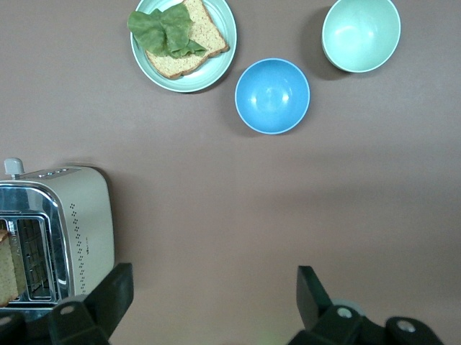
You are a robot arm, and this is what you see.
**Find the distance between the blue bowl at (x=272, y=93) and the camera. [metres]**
~0.548 metres

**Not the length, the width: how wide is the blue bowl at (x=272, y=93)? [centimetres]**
~13.6 centimetres

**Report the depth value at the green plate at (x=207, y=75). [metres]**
~0.550 metres

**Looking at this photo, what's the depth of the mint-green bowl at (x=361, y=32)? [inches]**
~20.6 inches

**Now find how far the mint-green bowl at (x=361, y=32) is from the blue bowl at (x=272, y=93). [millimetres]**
~200 millimetres

